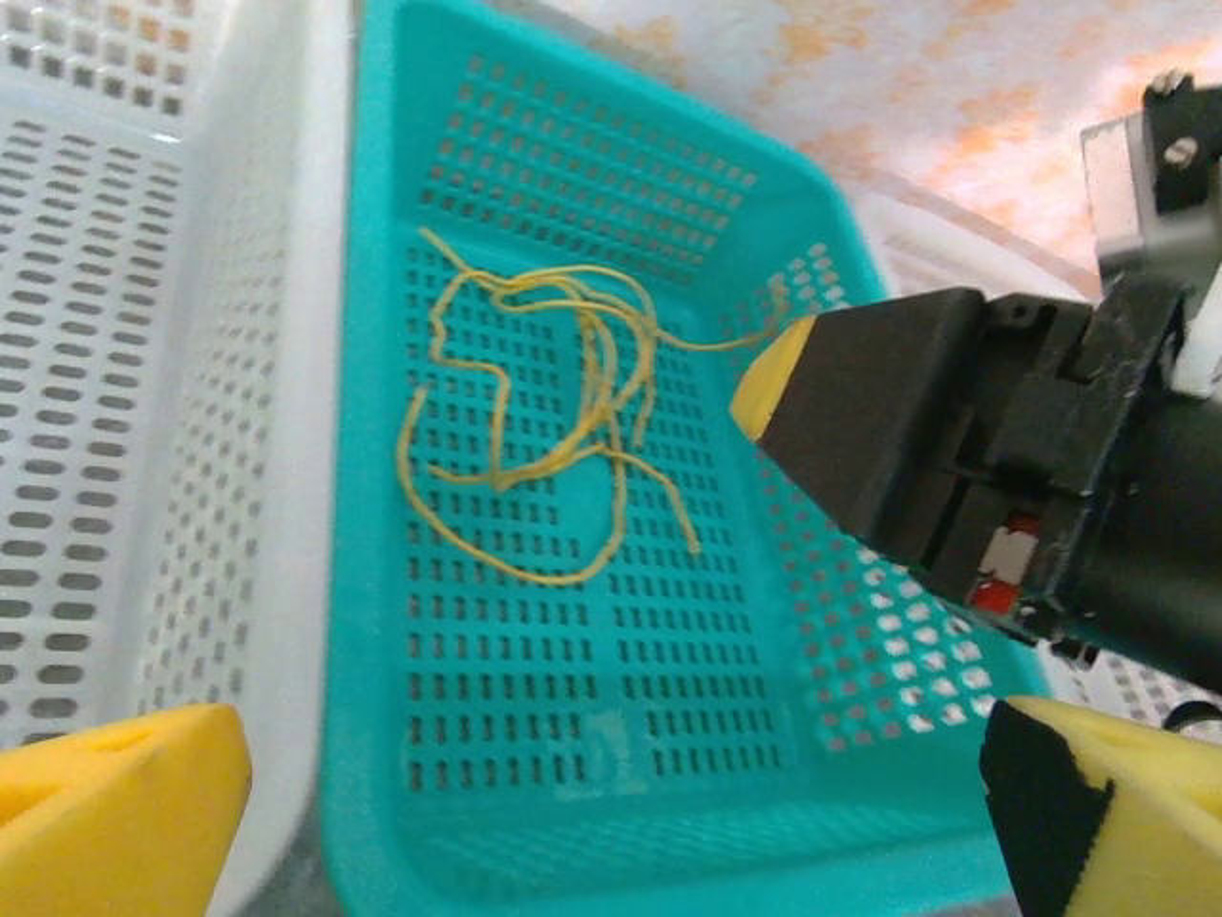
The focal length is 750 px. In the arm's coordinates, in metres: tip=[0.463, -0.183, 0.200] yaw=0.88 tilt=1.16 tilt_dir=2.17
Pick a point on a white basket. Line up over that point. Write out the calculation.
White basket: pixel (176, 128)
Spot straight below the gripper: (402, 833)
Gap right in the picture ≈ -0.119 m
Gap up in the picture ≈ 0.278 m
Picture right, in the arm's axes = (cos(yaw), sin(yaw)) = (cos(0.88), sin(0.88)) = (0.637, 0.771)
Picture up, in the arm's axes = (-sin(yaw), cos(yaw)) = (-0.771, 0.637)
Move = gap right * picture right + gap up * picture up = -0.119 * (0.637, 0.771) + 0.278 * (-0.771, 0.637) = (-0.290, 0.085) m
Target = tip + move = (0.463, -0.183) + (-0.290, 0.085) = (0.173, -0.098) m
Distance to move = sqrt((-0.290)^2 + 0.085^2) = 0.302 m
Lined up before moving (within 0.02 m)? 0.302 >= 0.02, so no
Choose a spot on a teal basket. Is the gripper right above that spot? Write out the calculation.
Teal basket: pixel (728, 730)
Spot straight below the gripper: (402, 833)
Gap right in the picture ≈ 0.166 m
Gap up in the picture ≈ 0.069 m
Picture right, in the arm's axes = (cos(yaw), sin(yaw)) = (cos(0.88), sin(0.88)) = (0.637, 0.771)
Picture up, in the arm's axes = (-sin(yaw), cos(yaw)) = (-0.771, 0.637)
Move = gap right * picture right + gap up * picture up = 0.166 * (0.637, 0.771) + 0.069 * (-0.771, 0.637) = (0.053, 0.172) m
Target = tip + move = (0.463, -0.183) + (0.053, 0.172) = (0.516, -0.011) m
Distance to move = sqrt(0.053^2 + 0.172^2) = 0.180 m
Lined up (within 0.02 m)? 0.180 >= 0.02, so no
